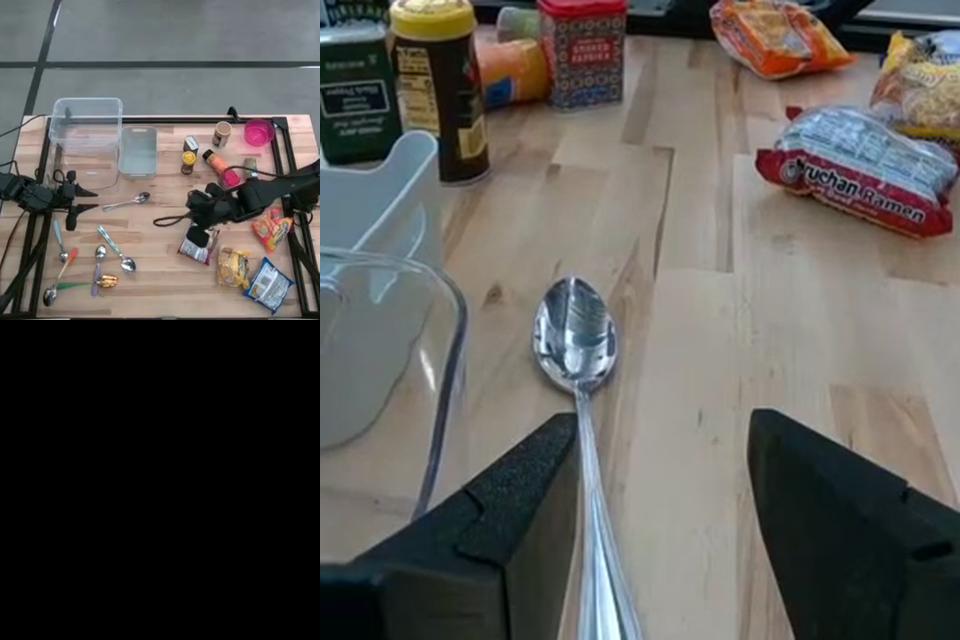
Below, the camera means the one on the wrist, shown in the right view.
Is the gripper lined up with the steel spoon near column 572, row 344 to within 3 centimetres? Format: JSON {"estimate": false}
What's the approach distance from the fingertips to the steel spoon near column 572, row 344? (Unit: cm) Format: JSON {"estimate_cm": 15.7}
